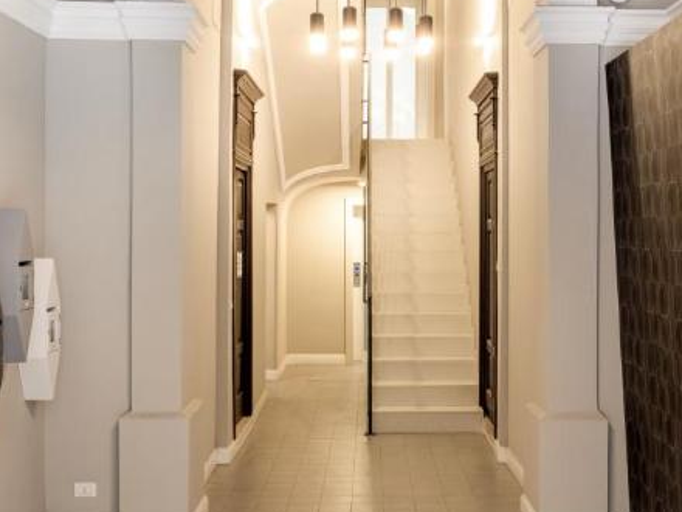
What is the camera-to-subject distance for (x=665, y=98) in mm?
4929

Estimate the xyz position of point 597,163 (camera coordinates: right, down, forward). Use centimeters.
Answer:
(151, -54, 580)

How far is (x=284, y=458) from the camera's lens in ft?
26.6

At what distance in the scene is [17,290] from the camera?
16.1 ft

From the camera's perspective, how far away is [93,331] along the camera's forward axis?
5.75 meters

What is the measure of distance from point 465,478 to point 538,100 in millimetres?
2903

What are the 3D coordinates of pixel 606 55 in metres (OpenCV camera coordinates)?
(1.56, -1.18, 5.77)

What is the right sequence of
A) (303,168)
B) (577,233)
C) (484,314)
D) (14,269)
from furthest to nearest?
(303,168) → (484,314) → (577,233) → (14,269)

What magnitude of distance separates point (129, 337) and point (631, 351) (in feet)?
9.43

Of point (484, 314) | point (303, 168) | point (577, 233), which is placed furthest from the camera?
point (303, 168)

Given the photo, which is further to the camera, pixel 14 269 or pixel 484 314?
pixel 484 314

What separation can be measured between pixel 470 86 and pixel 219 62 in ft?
13.3

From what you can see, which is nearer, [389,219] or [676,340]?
[676,340]

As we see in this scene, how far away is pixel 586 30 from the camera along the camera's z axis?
18.7 ft

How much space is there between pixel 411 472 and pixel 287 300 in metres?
7.19

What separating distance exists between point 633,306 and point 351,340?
9.24 meters

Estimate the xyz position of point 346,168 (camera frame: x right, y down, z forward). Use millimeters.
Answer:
(85, -1201, 13667)

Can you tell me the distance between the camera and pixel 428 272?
1137cm

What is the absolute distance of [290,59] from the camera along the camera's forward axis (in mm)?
12220

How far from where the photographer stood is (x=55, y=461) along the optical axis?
5.77 metres

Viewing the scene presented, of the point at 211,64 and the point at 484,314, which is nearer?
the point at 211,64

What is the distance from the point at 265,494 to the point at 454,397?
10.1 feet

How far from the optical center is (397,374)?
9.83m
